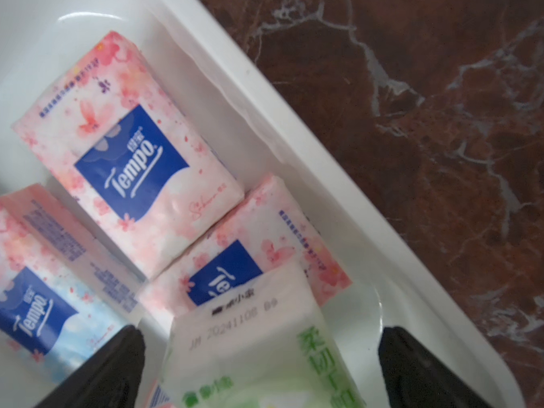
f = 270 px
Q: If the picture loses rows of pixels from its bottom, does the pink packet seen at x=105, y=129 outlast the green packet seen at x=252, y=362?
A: yes
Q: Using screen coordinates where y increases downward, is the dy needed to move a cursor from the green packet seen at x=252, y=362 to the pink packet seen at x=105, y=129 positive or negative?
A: negative
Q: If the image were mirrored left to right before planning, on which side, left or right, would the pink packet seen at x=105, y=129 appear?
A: right
